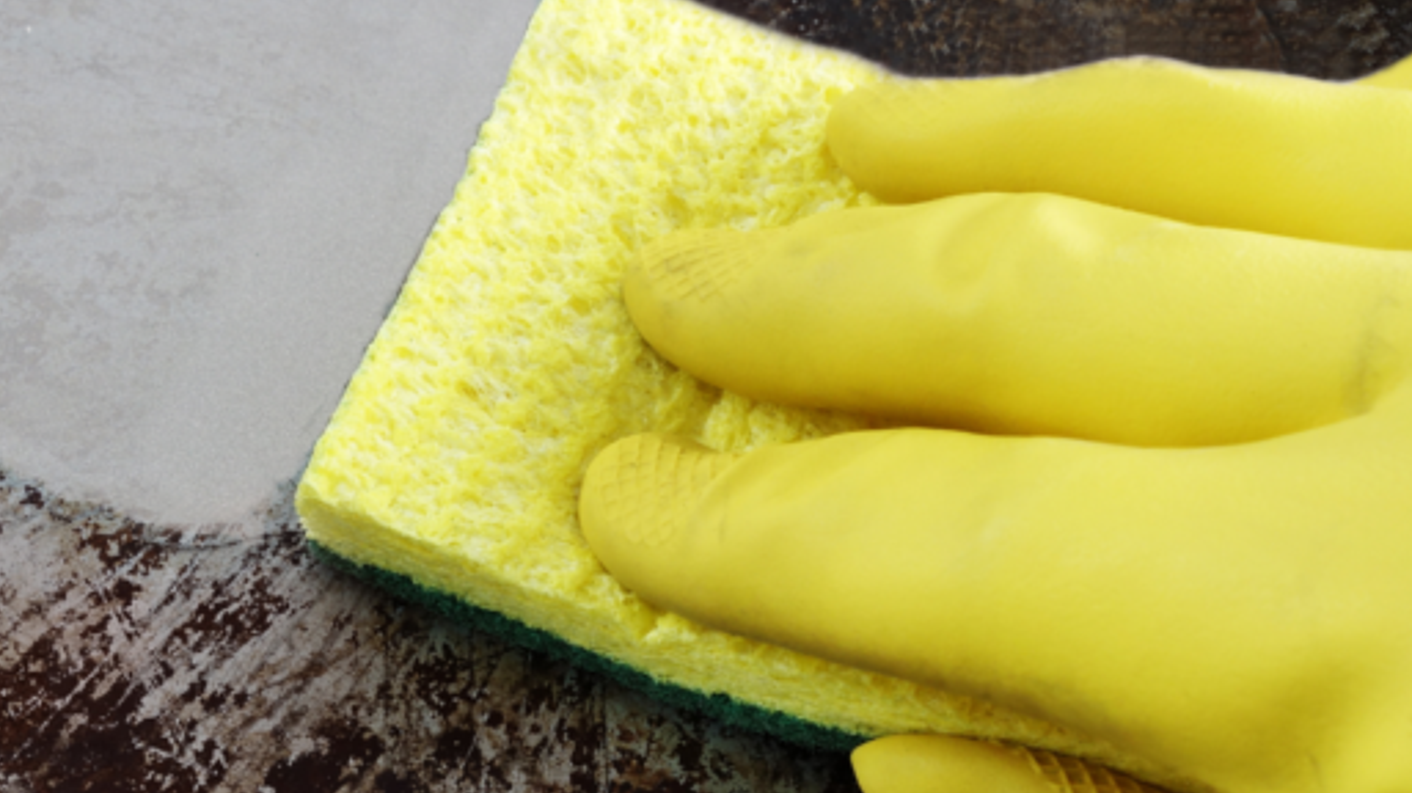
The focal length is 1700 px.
What's the z-distance of the sponge seen at (x=584, y=370) from the camera, in cm? A rough figure will do. Tell me briefly.

About 19 cm.

Jaw opening for the sponge seen at (x=584, y=370), in cm? A rough figure will do. Tell me briefly.

Maybe 7 cm.

